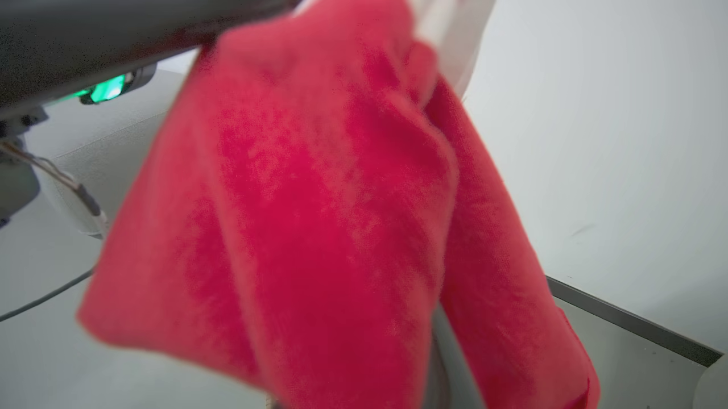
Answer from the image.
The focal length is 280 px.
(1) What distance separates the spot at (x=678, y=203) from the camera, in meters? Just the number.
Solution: 0.355
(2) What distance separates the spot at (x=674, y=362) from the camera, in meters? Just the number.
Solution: 0.444
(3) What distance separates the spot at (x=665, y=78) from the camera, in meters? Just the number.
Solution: 0.304
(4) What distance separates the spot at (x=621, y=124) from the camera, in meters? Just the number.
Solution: 0.351
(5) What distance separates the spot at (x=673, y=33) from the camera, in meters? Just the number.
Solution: 0.277
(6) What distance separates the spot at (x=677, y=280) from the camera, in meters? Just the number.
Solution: 0.400
